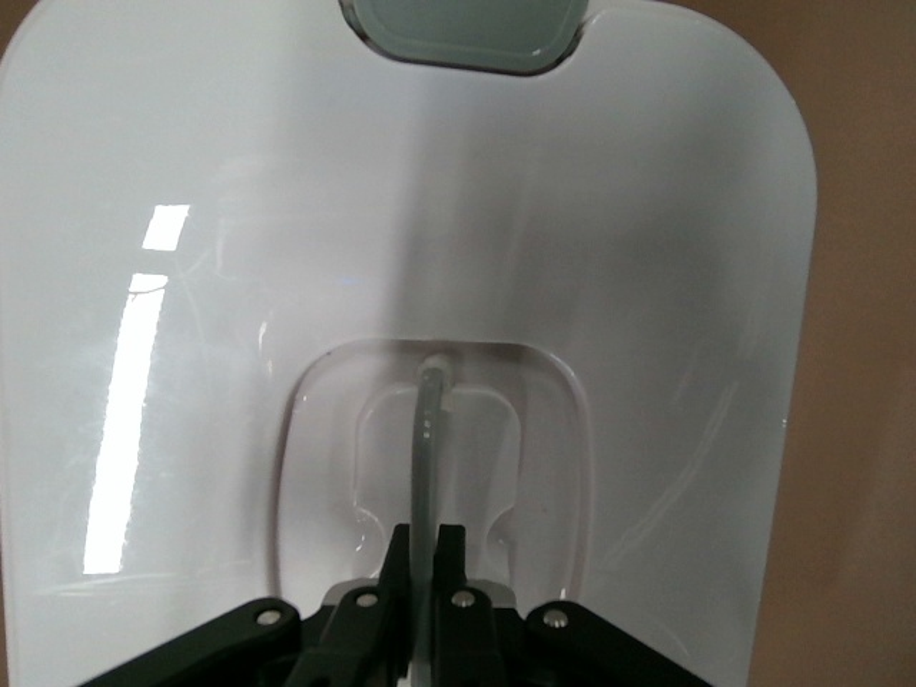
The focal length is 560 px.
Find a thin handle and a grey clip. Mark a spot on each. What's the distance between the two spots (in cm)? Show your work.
Thin handle: at (427, 444), depth ≈ 17.3 cm
Grey clip: at (461, 32), depth ≈ 16.9 cm
Gap across the image ≈ 12.8 cm
Depth gap = 17.3 - 16.9 = 0.4 cm
Distance = √(gap across the image² + depth gap²) = √(12.8² + 0.4²) = 12.8 cm
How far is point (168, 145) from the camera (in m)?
0.163
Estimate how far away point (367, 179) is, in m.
0.176
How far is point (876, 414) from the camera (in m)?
0.369
